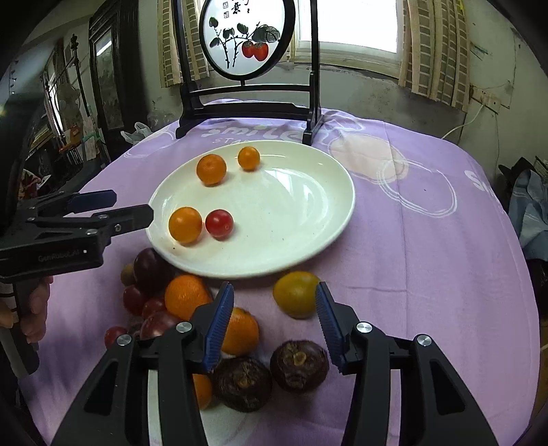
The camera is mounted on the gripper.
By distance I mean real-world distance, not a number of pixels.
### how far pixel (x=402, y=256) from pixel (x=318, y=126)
13.8 inches

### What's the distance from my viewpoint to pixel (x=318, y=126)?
16.7 inches

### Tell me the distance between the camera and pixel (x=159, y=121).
47.9 inches

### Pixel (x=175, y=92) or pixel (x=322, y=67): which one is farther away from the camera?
Pixel (x=175, y=92)

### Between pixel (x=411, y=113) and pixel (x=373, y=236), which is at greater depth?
Pixel (x=411, y=113)

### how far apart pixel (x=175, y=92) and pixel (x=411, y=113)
55.7 inches

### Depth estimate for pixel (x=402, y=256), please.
7.8 inches

